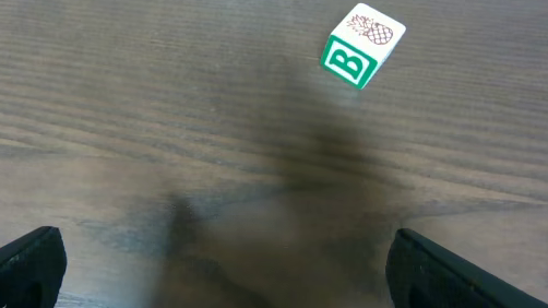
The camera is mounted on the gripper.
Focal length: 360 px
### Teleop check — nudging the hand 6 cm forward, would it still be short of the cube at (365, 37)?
Yes

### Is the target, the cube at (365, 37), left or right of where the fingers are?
Right

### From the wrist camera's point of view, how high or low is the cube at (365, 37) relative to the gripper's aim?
Up: 3.0 cm

